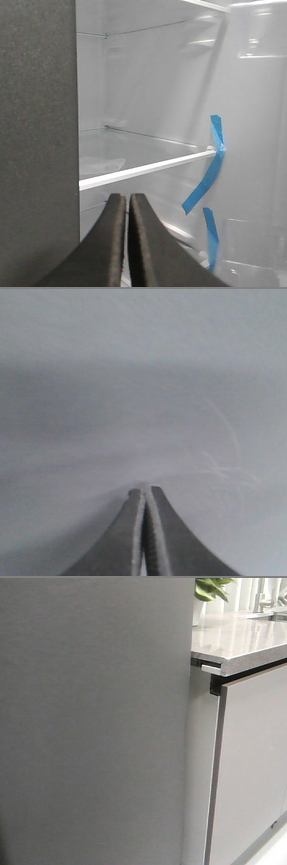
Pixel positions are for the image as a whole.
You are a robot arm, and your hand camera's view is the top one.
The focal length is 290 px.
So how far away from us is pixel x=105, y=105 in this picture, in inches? It's 28.3 inches away.
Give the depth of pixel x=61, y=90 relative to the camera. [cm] Around 18.8 centimetres.
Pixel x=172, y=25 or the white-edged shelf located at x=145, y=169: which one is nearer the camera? Closer: the white-edged shelf located at x=145, y=169
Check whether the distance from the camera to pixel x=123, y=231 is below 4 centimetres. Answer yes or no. no
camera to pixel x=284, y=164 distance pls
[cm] Roughly 44.7 centimetres.
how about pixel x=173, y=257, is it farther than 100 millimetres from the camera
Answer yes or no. no
